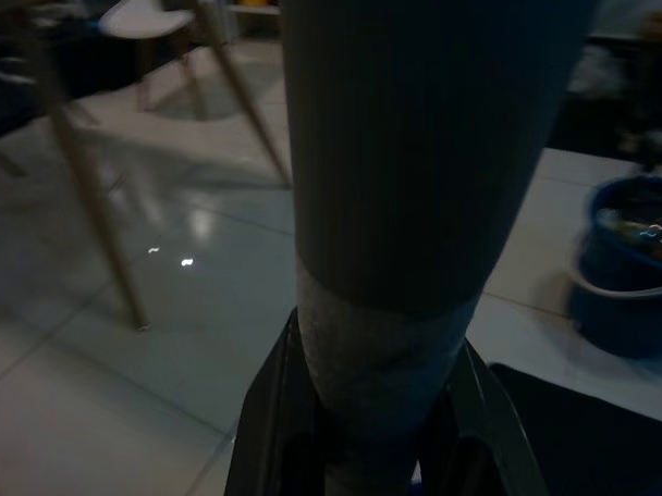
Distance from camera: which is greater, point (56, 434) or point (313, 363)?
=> point (56, 434)
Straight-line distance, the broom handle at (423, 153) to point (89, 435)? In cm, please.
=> 100.9 centimeters
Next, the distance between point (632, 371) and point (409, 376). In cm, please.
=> 104.9 centimeters
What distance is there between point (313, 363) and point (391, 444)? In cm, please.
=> 2.1 centimeters
